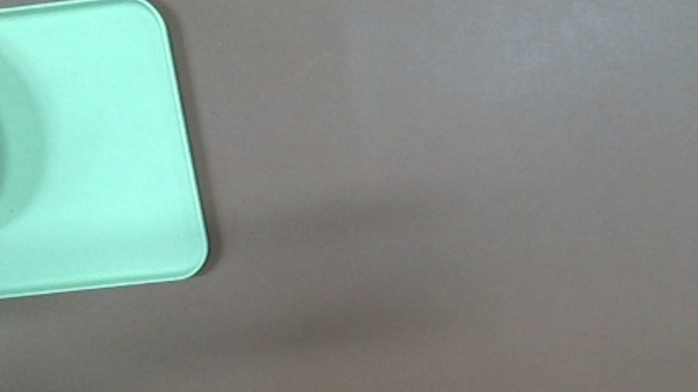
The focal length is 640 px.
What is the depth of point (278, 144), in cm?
59.5
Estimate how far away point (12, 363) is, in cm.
65.3
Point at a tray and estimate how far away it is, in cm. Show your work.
Location: (87, 203)
Opposite edges: (31, 7), (61, 291)
Size in pixels = sqrt((61 - 31)^2 + (291 - 7)^2) = 286 px
Real size ≈ 26.8 cm
Distance = focal length * real size / size in pixels = 640 * 26.8 / 286 = 60.0 cm
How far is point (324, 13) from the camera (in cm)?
56.7
